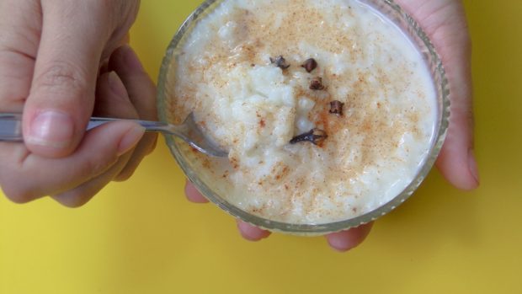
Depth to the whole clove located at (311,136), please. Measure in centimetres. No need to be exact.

Approximately 30 centimetres.

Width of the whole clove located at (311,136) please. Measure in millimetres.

I'd say 5 millimetres.

